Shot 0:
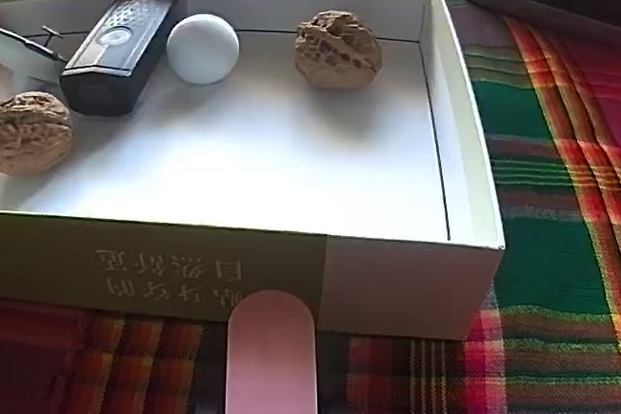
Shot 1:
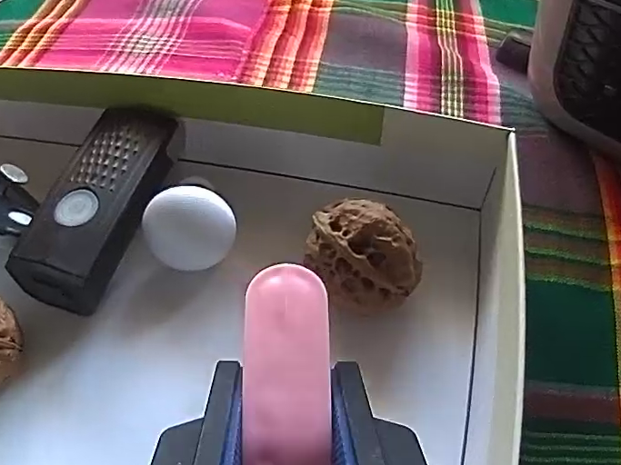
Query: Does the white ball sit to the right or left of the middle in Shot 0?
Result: left
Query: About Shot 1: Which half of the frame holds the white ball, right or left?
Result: left
